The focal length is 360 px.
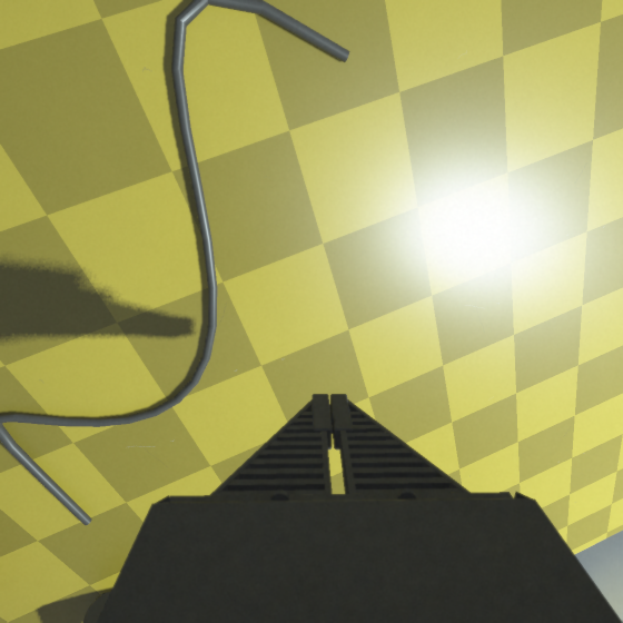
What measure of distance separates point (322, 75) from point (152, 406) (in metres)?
0.191

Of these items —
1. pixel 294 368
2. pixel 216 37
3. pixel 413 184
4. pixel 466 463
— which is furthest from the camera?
pixel 466 463

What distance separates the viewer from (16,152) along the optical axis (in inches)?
5.72

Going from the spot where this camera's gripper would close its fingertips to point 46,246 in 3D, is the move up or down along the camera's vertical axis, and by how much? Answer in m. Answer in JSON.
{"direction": "up", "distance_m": 0.068}

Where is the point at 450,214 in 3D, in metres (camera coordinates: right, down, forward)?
(0.078, -0.055, 0.205)

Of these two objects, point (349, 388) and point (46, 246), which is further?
point (349, 388)

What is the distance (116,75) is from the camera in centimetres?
14.3

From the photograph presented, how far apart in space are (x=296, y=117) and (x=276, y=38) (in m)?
0.030

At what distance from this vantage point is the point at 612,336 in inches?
11.16

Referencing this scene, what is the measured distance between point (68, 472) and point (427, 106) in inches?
11.00

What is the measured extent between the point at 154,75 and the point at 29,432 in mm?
189

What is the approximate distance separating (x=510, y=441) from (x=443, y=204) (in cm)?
21.9

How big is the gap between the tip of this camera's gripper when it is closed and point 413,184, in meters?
0.122

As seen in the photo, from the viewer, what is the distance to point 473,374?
26.2 centimetres

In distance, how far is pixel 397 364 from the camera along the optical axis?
240 millimetres

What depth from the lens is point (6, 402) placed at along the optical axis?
0.606 ft

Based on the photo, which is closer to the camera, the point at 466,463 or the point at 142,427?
the point at 142,427

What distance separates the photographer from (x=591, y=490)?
1.223 feet

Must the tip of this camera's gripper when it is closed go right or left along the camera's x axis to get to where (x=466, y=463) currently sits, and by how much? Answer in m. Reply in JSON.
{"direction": "right", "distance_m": 0.122}

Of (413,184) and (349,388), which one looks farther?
(349,388)

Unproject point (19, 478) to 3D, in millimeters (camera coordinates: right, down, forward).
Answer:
(-164, 94, 204)

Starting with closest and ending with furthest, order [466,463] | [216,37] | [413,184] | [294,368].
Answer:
[216,37], [413,184], [294,368], [466,463]

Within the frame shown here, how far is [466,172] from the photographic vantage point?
19.8 cm

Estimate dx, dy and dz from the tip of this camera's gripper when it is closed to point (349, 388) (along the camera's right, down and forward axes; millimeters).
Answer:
(18, 12, 83)

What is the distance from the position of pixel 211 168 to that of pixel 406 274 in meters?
0.121

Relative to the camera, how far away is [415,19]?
0.162 metres

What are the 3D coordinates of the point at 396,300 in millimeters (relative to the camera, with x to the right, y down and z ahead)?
(52, -6, 220)
